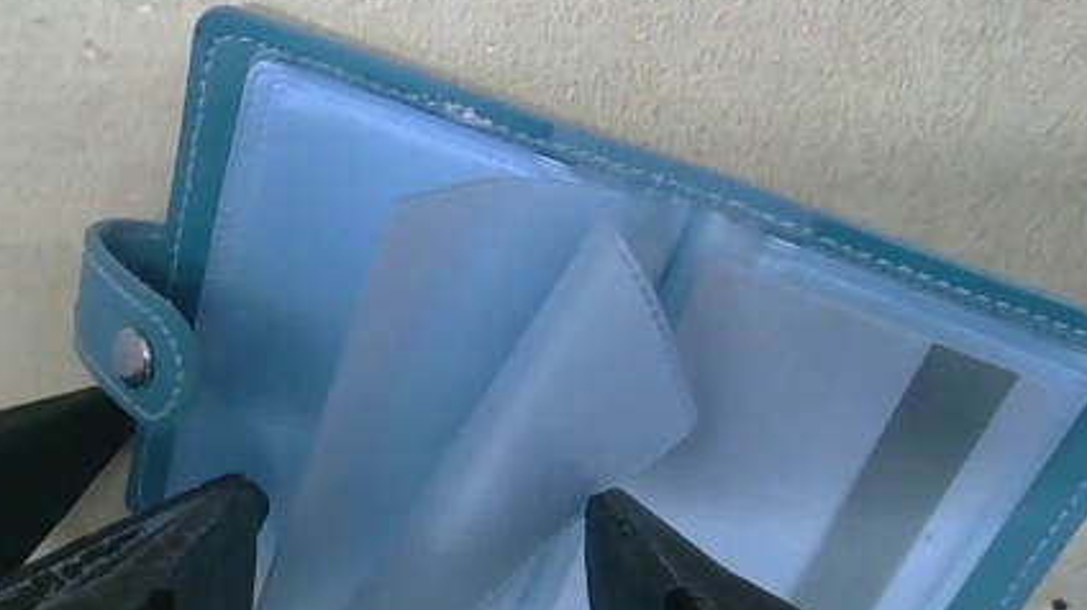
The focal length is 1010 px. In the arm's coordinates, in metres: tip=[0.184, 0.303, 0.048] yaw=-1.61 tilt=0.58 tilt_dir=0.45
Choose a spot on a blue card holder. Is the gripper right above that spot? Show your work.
Blue card holder: pixel (442, 313)
Going straight down, the gripper lands at: (450, 464)
Gap right in the image ≈ -0.002 m
Gap up in the image ≈ 0.024 m
Image right, in the arm's axes = (cos(yaw), sin(yaw)) = (cos(-1.61), sin(-1.61)) = (-0.039, -0.999)
Image up, in the arm's axes = (-sin(yaw), cos(yaw)) = (0.999, -0.039)
Move = gap right · image right + gap up · image up = -0.002 · (-0.039, -0.999) + 0.024 · (0.999, -0.039) = (0.024, 0.001) m
New position = tip + move = (0.184, 0.303) + (0.024, 0.001) = (0.208, 0.304) m
Length of the move = √(0.024² + 0.001²) = 0.024 m
Lined up (within 0.02 m)? 0.024 ≥ 0.02, so no
